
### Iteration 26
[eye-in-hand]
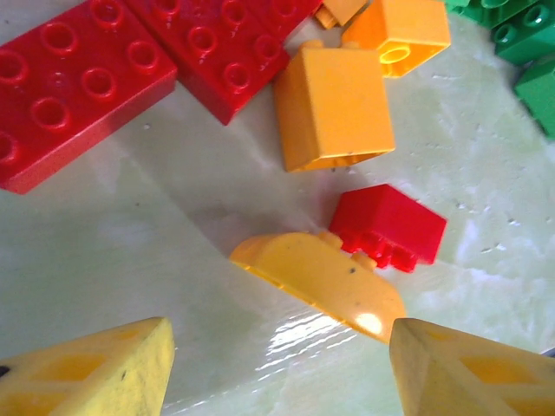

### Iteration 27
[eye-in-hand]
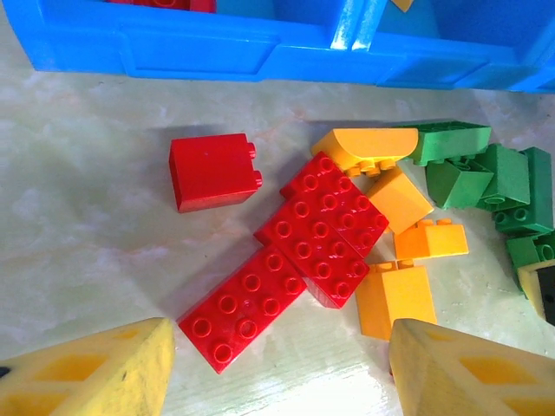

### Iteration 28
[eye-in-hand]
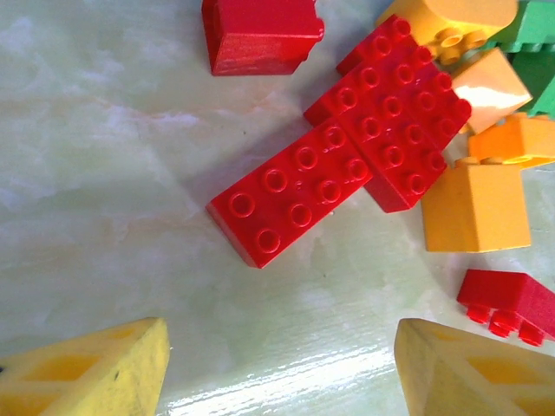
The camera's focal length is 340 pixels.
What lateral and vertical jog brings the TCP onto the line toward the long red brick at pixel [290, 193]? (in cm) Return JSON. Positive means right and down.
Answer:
{"right_cm": 0.3, "down_cm": -1.3}
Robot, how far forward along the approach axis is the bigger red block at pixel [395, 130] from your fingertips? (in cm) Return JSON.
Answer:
{"answer_cm": 8.1}
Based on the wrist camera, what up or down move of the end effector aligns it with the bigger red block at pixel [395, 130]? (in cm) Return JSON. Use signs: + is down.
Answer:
{"down_cm": -2.9}
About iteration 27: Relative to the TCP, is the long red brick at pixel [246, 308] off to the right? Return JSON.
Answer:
{"answer": false}
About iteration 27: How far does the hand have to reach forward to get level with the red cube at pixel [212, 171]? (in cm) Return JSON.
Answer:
{"answer_cm": 8.8}
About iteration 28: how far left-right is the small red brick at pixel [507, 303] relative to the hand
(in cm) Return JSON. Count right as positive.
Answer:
{"right_cm": 10.2}
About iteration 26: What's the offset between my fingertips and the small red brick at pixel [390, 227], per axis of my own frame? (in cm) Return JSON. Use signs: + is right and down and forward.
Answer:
{"right_cm": 3.9, "down_cm": -0.7, "forward_cm": 3.6}
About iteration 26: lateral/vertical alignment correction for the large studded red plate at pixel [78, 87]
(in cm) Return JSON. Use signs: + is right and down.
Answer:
{"right_cm": -6.1, "down_cm": -5.5}
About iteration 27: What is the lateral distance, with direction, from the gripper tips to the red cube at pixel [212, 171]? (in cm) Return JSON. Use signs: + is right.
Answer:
{"right_cm": -3.5}
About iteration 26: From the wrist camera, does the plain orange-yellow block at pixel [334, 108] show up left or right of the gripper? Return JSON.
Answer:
{"answer": "right"}
